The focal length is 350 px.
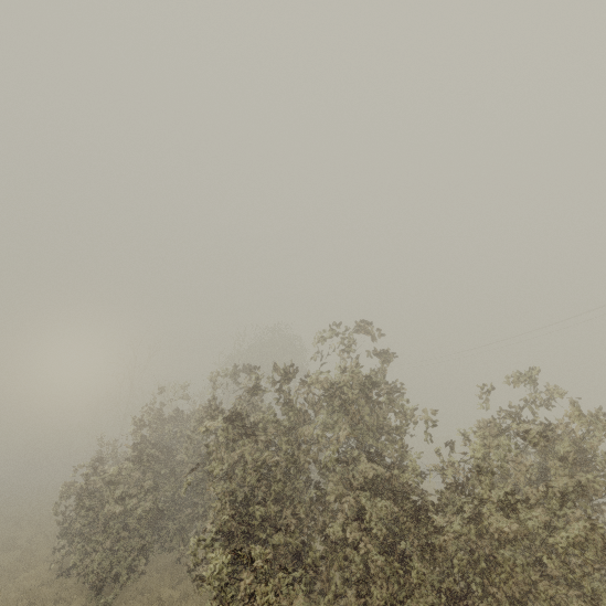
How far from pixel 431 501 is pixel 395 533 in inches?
40.4

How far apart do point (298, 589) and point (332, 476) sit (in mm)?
3134

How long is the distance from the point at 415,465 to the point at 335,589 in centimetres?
350

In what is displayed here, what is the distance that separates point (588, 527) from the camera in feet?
19.1

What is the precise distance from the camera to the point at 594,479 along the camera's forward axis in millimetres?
7062

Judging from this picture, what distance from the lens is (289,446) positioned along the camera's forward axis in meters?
8.69

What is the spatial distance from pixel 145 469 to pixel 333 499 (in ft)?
29.4

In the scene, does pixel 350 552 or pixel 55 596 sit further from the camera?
pixel 55 596

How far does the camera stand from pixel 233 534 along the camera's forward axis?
25.5ft

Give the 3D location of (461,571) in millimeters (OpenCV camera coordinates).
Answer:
(2822, 4803, 6639)

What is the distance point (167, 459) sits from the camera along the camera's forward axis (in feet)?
49.5

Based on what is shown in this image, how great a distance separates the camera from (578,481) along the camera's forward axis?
6519mm

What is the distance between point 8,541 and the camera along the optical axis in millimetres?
18017

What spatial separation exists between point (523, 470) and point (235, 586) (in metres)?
6.30

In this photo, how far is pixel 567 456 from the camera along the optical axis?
7217mm

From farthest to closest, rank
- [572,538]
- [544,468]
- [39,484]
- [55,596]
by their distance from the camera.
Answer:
[39,484] → [55,596] → [544,468] → [572,538]

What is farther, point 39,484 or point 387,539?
point 39,484

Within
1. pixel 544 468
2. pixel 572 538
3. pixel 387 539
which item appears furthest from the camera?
pixel 544 468

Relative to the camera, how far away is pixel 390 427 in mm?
9483

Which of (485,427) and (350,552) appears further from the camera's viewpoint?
(485,427)

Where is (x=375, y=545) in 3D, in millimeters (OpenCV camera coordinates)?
(1476, 4999, 7553)

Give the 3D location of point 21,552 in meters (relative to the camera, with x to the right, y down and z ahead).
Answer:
(-12.78, 11.33, 16.20)
